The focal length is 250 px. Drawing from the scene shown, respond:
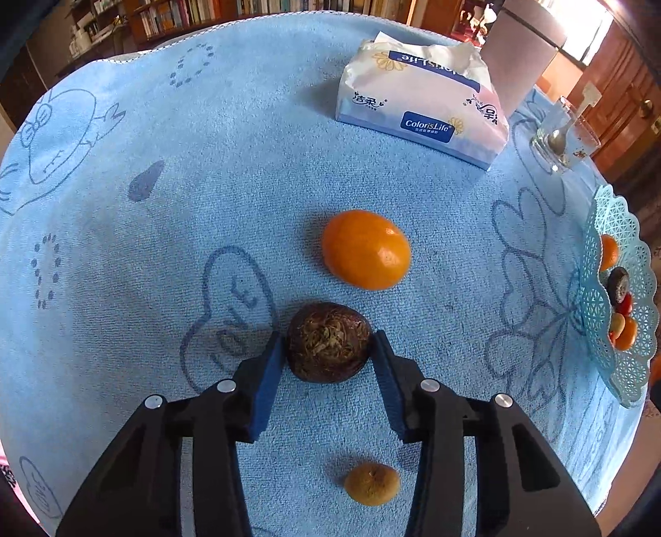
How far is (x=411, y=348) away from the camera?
12.8cm

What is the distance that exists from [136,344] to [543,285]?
279mm

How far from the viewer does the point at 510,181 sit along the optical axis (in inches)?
6.41

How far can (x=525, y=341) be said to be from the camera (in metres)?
0.13

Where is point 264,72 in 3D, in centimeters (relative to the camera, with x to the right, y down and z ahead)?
(-6.0, -18.7, 17.8)

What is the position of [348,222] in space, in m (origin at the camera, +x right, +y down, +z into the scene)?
(0.009, -0.023, 0.114)

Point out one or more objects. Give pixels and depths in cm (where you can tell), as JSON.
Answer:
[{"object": "basket", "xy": [631, 231]}, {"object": "small yellow-brown fruit", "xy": [371, 483], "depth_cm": 8.9}, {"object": "tissue pack", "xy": [421, 103], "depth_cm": 13.2}]

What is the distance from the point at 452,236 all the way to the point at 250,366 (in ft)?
0.44

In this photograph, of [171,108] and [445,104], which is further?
[171,108]

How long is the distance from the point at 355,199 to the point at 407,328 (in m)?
0.08

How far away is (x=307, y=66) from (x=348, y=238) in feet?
0.65

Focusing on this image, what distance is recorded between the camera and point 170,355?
11.5cm

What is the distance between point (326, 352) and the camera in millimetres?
106

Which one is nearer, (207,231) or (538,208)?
(207,231)

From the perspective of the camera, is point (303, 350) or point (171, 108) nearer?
point (303, 350)

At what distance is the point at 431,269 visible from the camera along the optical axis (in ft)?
0.46

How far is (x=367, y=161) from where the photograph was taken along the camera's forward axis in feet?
0.51

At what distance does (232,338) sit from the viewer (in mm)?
122
